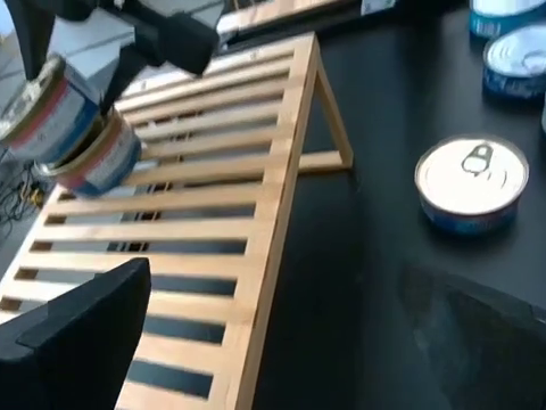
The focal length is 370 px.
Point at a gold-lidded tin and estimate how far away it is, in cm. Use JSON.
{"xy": [50, 114], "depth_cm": 26.6}
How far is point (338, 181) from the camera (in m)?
0.436
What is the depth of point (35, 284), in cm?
29.7
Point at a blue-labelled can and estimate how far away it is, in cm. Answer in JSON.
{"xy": [472, 171], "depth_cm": 32.6}
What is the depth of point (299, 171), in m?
0.468
